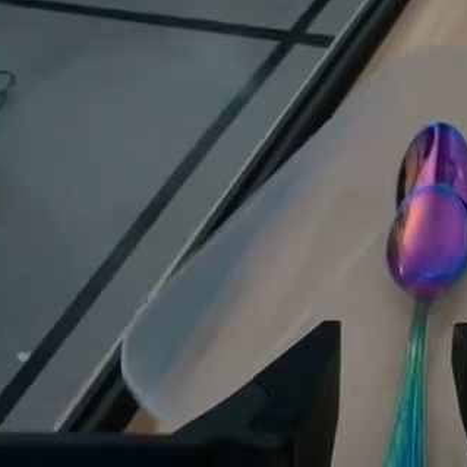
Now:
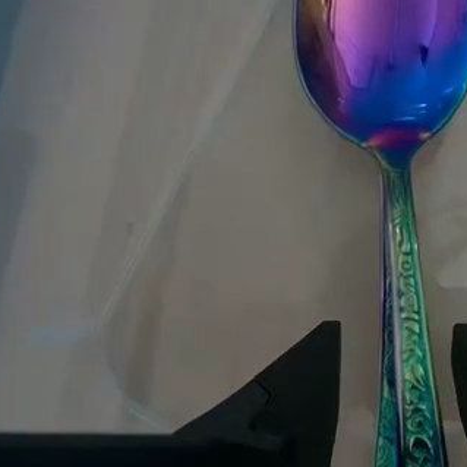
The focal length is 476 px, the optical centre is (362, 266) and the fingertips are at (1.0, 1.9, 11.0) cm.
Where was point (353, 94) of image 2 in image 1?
[407, 266]
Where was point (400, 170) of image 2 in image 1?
[423, 311]
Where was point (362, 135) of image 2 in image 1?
[406, 292]
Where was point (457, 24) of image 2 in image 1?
[460, 239]
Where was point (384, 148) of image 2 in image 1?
[416, 299]
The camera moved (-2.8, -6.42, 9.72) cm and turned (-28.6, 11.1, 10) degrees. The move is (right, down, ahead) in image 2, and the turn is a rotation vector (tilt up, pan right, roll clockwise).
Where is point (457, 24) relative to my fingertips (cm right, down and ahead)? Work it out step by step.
Match in image 1: (460, 239)
Lens distortion: small
Corrected for the turn = (460, 239) rotated by (28.6, -11.1, -10) degrees = (343, -38)
Parallax in x = 343 - 457 = -114 px
Pixels from centre = 343 - 362 = -19 px
Depth = (focal length · move right - pixels from centre · move ahead) / parallax = (476 · (-2.8) - (-19) · 9.72) / (-114) = (-1332.8 - (-184.68)) / (-114) = -1148.12 / (-114) = 10.1 cm
Right of the camera = (x - centre x) · depth / focal length = (457 - 362) · 10.1 / 476 = 2.0 cm
Down from the camera = (y - centre y) · depth / focal length = (24 - 266) · 10.1 / 476 = -5.1 cm
Offset = (right, down, depth) - fingertips = (2.0, -5.1, 10.1) - (1.0, 1.9, 11.0) = (1.0, -7.0, -0.9) cm
Would the fingertips close on that exact spot? no
